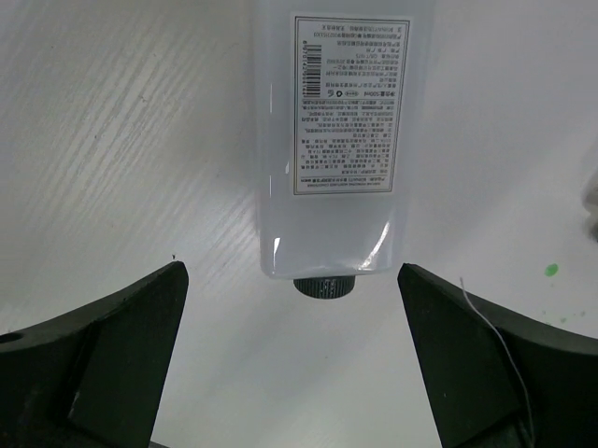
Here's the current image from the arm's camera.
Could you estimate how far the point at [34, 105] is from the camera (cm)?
17.5 cm
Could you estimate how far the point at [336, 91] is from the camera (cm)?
15.0 cm
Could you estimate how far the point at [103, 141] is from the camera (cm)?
18.6 cm
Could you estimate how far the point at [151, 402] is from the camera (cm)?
11.6 cm
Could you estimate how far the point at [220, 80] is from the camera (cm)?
18.3 cm
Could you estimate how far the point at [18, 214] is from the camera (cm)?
19.3 cm
